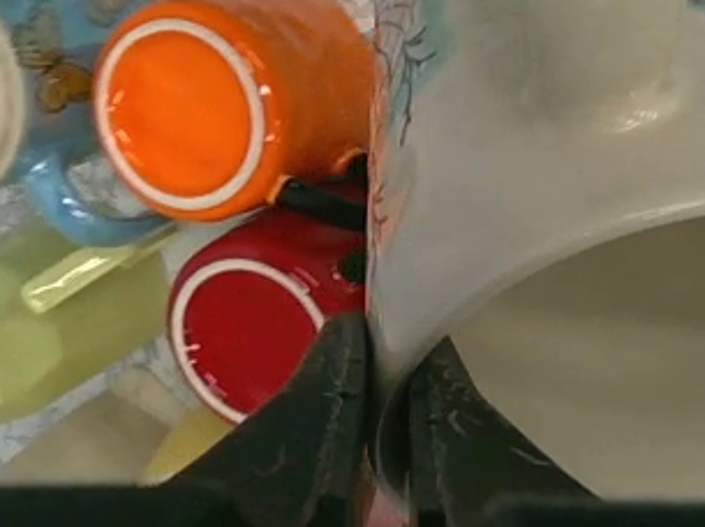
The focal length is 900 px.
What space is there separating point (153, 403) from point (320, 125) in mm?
208

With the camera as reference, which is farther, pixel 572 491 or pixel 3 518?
pixel 572 491

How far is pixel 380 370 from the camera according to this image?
0.12 m

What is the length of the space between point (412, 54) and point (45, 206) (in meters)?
0.24

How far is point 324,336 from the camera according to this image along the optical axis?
0.14 metres

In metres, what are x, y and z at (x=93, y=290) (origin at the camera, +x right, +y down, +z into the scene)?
(-0.116, 0.012, 0.411)

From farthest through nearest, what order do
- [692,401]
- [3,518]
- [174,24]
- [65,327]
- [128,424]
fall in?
[128,424], [65,327], [174,24], [692,401], [3,518]

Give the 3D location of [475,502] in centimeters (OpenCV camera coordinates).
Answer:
(1.0, 2.0, 7.5)

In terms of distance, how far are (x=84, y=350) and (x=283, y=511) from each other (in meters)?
0.35

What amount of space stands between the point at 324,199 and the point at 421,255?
225mm

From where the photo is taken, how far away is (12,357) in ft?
1.24

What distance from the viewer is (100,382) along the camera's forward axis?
1.636 feet

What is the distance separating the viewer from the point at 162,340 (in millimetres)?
474

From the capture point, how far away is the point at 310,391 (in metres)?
0.11

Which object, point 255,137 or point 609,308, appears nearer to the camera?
point 609,308

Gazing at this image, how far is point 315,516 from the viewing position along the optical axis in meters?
0.07

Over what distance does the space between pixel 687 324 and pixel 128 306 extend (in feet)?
1.03

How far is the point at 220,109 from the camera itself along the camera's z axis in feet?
1.05

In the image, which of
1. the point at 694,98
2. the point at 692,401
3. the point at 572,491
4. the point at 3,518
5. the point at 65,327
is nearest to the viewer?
the point at 3,518

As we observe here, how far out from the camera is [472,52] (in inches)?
5.26

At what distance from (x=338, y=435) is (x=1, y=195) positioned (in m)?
0.43

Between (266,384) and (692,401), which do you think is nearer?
(692,401)

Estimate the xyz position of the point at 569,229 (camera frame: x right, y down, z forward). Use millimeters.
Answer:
(24, -4, 100)
